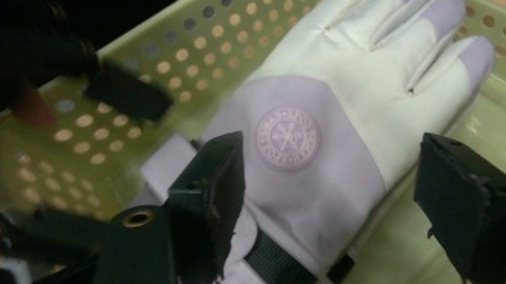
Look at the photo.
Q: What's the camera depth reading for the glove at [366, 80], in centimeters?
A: 15.6 cm
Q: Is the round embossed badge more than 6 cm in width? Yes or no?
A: no
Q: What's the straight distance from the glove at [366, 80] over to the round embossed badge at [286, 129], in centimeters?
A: 4.6 cm
